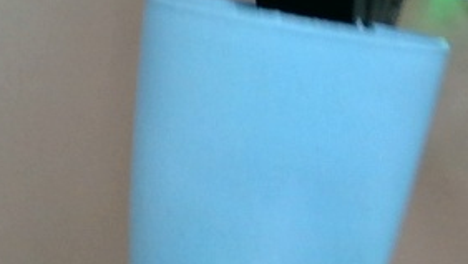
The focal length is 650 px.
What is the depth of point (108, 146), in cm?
55.6
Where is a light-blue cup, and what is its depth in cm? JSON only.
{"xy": [281, 122], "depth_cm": 19.2}
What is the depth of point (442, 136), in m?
0.74
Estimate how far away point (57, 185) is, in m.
0.52
